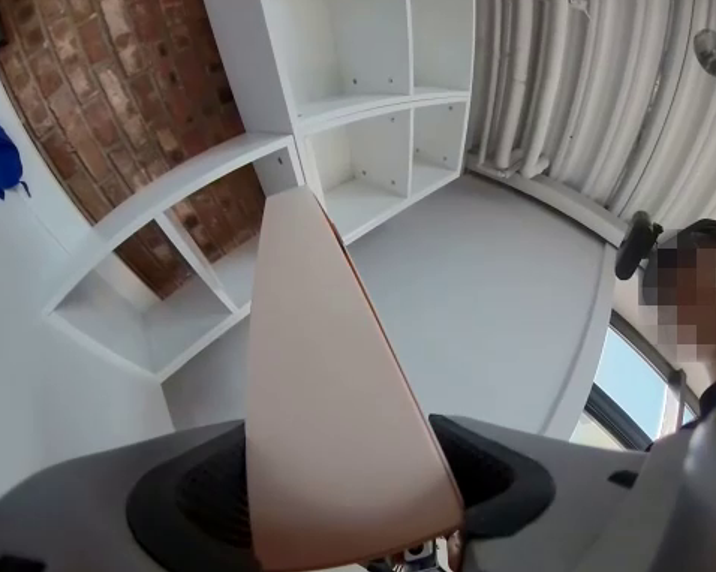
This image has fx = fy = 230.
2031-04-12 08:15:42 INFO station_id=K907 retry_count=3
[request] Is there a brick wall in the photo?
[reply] Yes, part of a brick wall is visible.
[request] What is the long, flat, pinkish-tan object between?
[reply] The two gripper jaws
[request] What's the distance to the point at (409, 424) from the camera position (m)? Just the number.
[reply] 0.074
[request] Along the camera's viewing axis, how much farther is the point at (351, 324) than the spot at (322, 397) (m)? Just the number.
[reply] 0.021
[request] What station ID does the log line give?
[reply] K907
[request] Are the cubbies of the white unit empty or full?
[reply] The cubbies that can be seen are empty.
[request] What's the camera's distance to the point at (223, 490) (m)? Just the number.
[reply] 0.055
